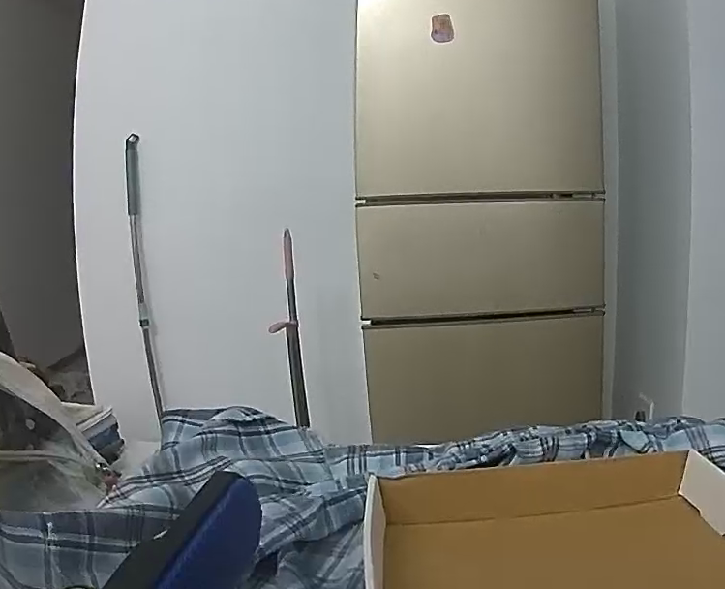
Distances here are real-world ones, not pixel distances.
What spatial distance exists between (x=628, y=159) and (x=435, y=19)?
80.3 cm

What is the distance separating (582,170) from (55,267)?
3249mm

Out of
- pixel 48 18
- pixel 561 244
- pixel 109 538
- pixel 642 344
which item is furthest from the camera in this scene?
pixel 48 18

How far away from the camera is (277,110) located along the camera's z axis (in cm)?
165.4

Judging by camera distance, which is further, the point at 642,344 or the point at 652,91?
the point at 642,344

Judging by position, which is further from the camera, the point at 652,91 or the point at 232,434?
the point at 652,91

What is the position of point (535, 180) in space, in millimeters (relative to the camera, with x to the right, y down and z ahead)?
(349, -235, 1167)

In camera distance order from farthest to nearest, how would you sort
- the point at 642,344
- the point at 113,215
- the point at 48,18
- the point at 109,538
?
the point at 48,18 → the point at 113,215 → the point at 642,344 → the point at 109,538

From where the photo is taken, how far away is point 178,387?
1.782 metres

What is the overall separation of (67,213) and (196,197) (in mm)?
2305

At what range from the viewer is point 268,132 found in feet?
5.463

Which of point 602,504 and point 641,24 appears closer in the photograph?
point 602,504

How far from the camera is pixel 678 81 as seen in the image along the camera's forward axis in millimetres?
1253

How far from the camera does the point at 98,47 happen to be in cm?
164.2

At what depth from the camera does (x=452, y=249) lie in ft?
3.926

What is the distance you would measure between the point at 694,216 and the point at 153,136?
4.964ft

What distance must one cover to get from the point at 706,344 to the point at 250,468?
4.099 ft

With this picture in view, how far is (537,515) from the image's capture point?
1.279 feet

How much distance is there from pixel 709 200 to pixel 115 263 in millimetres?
1674

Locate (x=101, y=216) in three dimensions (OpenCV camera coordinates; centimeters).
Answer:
(-82.5, -23.5, 171.8)

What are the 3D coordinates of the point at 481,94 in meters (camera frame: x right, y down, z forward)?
(0.229, -0.407, 1.146)

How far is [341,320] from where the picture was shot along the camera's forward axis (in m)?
1.732

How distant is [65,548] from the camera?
0.291 meters
